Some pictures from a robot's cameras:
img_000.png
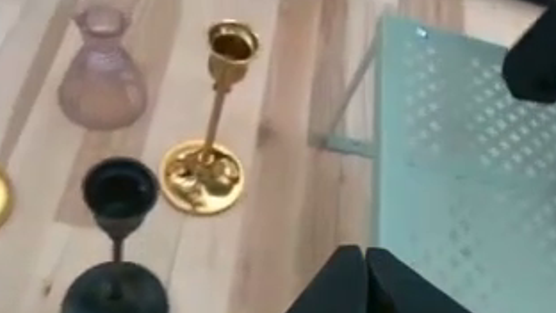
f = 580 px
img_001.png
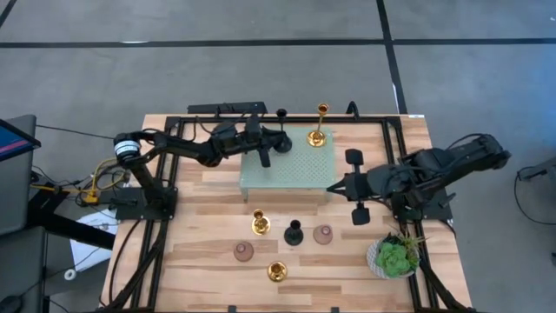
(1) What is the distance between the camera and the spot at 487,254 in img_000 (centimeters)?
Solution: 30.5
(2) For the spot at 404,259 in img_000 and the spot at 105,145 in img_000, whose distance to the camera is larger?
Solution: spot at 105,145 in img_000
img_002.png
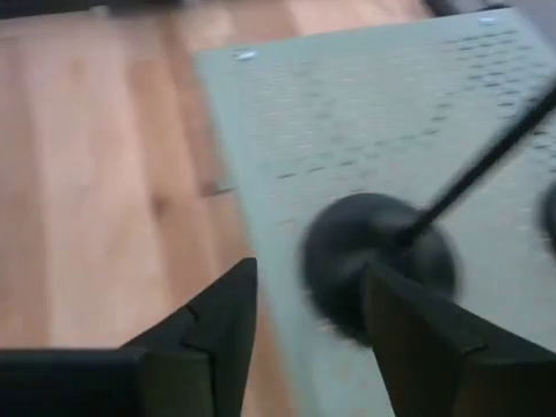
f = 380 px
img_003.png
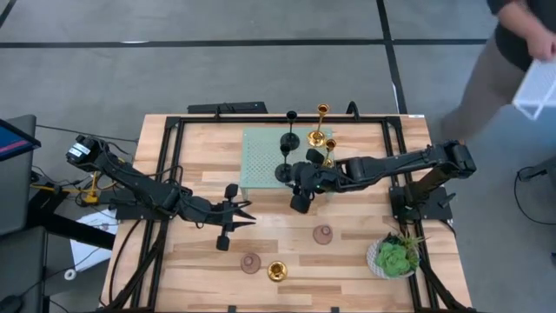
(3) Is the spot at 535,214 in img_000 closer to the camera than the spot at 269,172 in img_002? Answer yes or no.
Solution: no
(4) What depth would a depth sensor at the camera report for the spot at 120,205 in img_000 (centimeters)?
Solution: 25.9
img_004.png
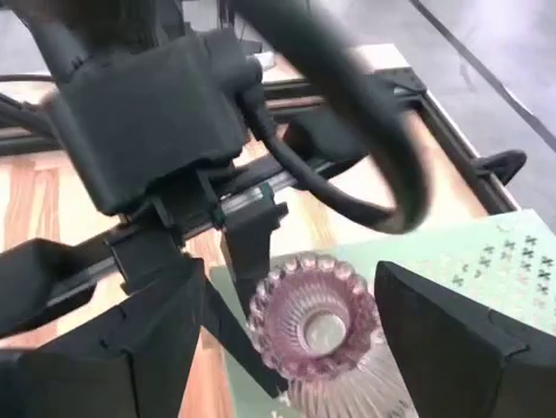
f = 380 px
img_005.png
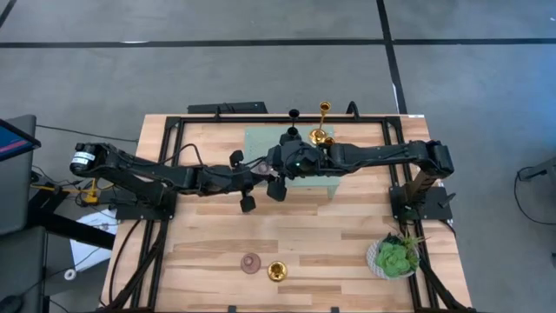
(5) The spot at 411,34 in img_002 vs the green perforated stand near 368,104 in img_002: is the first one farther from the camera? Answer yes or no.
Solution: yes
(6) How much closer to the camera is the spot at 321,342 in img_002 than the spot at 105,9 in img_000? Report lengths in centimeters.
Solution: 27.7
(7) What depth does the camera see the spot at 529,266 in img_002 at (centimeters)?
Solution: 17.3
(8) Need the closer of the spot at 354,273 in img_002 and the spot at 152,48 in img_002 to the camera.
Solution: spot at 354,273 in img_002
